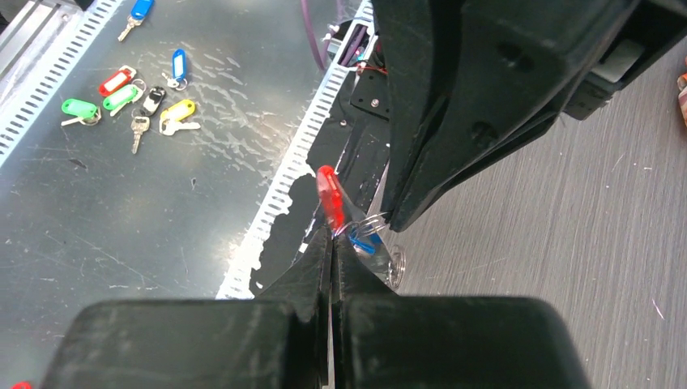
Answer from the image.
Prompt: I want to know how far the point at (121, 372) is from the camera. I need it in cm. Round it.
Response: about 3 centimetres

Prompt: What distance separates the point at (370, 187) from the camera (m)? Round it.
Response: about 0.46 metres

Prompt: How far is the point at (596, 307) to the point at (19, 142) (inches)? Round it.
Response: about 30 inches

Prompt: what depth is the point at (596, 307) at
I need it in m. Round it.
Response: about 0.42 metres

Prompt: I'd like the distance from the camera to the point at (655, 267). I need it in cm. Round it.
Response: about 44 centimetres

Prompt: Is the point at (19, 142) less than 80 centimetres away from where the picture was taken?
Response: yes

